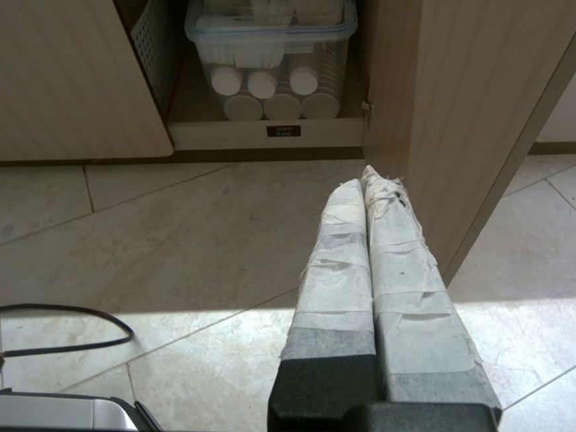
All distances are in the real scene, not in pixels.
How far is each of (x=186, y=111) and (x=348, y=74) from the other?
0.366 meters

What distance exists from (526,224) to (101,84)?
86.5 cm

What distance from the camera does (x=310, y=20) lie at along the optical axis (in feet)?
2.734

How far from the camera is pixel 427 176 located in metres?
0.517

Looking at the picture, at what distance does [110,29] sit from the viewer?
2.238ft

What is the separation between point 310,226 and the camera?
2.837 feet

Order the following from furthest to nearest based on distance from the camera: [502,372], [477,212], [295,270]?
[295,270]
[502,372]
[477,212]

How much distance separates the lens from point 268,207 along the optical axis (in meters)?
0.905

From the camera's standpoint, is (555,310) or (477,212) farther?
(555,310)

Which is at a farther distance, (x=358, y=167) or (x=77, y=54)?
(x=358, y=167)

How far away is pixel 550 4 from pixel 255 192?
2.376ft

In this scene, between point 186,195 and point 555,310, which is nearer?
point 555,310

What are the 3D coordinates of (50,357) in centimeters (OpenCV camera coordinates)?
(-40.1, 24.1, 75.3)

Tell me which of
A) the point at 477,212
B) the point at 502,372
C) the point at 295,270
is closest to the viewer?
the point at 477,212

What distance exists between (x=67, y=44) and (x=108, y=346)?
1.659 ft

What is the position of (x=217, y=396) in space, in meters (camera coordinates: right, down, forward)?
(-0.113, 0.291, 0.693)

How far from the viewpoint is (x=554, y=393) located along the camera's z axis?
2.125 ft

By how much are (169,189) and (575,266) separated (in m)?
0.851

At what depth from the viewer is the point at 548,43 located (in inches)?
10.06

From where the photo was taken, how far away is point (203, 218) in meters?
0.897

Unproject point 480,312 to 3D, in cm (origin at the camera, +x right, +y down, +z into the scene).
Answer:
(35.0, 17.6, 73.8)

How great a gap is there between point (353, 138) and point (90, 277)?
590 millimetres

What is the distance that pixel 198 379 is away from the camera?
71.1 centimetres
